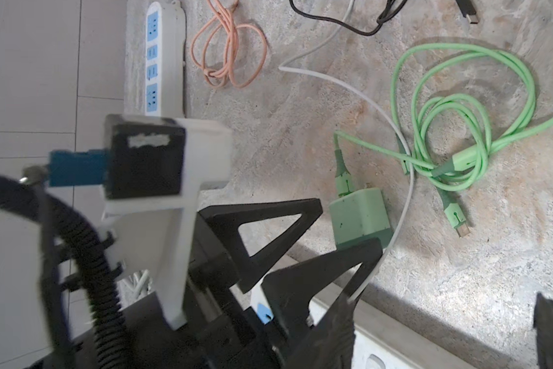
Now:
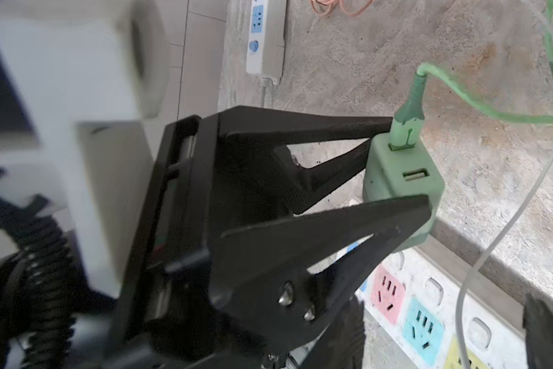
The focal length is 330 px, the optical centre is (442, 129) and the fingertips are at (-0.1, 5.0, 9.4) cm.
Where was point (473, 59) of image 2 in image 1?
[351, 114]
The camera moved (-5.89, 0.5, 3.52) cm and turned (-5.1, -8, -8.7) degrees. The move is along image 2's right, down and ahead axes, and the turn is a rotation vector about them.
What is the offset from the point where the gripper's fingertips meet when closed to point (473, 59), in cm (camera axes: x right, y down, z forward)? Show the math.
In image 1: (351, 114)
Lens distortion: small
With the camera's turn undone = (351, 114) rotated by (5.1, 8, 8.7) degrees = (404, 75)
Disparity in x = 404 - 473 = -69 px
Pixels from centre = 404 - 442 = -38 px
Depth = (focal length · move right - pixels from centre · move ahead) / disparity = (330 · (-5.89) - (-38) · 3.52) / (-69) = (-1943.7 - (-133.76)) / (-69) = -1809.94 / (-69) = 26.2 cm
Right of the camera ≈ 2.5 cm
Down from the camera ≈ -5.2 cm
Offset = (right, down, depth) - fingertips = (2.5, -5.2, 26.2) - (-0.1, 5.0, 9.4) = (2.6, -10.2, 16.8) cm
Is that point where the fingertips would close? no
